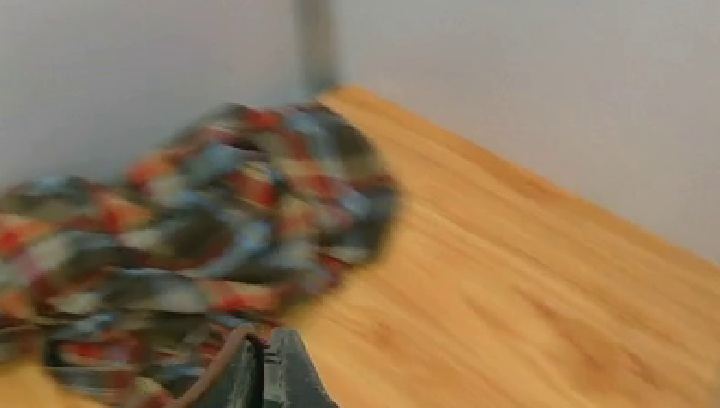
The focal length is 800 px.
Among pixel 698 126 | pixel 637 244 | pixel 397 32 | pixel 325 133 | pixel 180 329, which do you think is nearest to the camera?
pixel 180 329

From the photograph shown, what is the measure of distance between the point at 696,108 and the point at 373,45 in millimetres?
347

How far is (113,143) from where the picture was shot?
769 mm

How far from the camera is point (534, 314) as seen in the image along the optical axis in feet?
2.096

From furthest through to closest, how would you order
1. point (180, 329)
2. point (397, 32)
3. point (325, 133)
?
point (397, 32), point (325, 133), point (180, 329)

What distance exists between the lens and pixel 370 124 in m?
0.849

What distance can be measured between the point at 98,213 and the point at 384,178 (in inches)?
10.19

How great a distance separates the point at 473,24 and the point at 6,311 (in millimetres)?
468

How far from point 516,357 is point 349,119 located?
351 millimetres

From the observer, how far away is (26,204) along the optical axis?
2.100ft

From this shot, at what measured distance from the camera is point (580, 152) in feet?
2.356

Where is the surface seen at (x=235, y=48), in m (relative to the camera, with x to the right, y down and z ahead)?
(-0.131, -0.160, 0.827)

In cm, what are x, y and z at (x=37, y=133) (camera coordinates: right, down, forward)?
(-29.4, -6.4, 70.6)

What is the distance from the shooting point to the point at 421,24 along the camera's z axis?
783mm

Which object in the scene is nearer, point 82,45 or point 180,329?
point 180,329

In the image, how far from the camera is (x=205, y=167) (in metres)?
0.657

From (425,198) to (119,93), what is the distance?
30.8 cm

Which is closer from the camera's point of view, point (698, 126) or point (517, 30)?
point (698, 126)

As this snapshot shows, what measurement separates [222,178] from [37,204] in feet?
0.509

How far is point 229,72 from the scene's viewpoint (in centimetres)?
83.6

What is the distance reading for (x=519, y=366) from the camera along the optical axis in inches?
23.70

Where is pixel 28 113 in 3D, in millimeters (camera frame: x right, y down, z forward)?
(-296, -80, 690)
